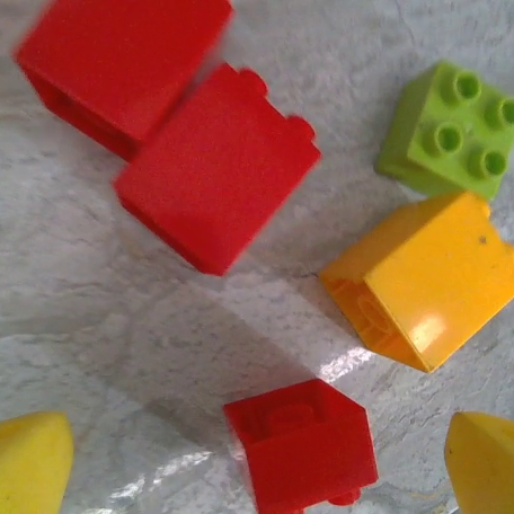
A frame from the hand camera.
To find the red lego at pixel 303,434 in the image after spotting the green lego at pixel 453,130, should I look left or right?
left
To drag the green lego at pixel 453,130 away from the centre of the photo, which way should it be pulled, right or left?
right
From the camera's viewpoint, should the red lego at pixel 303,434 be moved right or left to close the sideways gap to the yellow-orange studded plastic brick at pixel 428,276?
right
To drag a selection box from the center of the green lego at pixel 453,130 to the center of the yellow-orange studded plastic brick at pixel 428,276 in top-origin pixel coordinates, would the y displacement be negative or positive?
positive
